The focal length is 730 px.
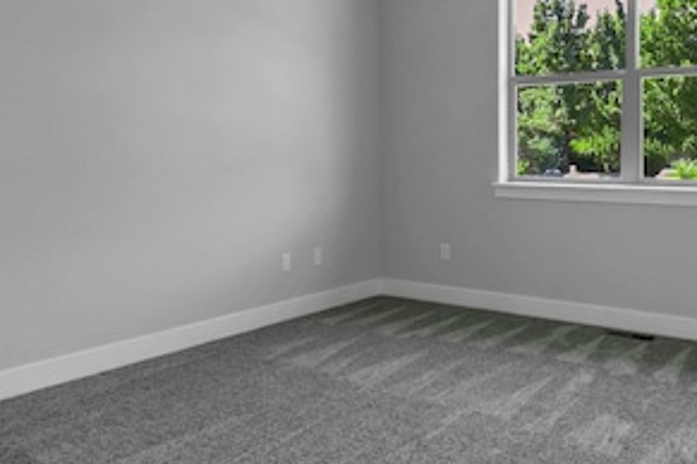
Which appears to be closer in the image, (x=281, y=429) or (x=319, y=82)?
(x=281, y=429)

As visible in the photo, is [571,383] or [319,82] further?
[319,82]

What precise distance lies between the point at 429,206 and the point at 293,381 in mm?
2068

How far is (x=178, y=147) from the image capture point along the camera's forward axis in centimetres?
425

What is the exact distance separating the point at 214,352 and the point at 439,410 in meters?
1.52

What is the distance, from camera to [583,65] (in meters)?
4.61

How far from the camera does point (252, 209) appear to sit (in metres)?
4.69

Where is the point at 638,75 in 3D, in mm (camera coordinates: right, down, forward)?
(1832, -989, 4327)

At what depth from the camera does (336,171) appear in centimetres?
527

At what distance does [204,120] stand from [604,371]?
2649 mm

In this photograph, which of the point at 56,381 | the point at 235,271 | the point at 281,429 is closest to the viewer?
the point at 281,429

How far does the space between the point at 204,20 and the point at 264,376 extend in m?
2.08

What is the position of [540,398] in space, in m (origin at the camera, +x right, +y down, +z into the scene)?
(0.89, 0.76, 3.33)

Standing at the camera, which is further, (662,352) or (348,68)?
(348,68)

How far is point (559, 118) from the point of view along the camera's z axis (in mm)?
4748

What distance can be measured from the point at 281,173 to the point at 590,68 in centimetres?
216

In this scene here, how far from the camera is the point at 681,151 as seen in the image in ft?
13.9

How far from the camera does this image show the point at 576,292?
4641 mm

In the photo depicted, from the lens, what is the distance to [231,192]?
14.9 ft

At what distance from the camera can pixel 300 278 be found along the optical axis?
16.6 ft

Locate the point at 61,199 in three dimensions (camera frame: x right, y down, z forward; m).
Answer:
(-1.39, -0.17, 3.76)

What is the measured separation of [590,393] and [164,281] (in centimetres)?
238

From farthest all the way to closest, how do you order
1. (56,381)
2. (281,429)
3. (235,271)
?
(235,271)
(56,381)
(281,429)
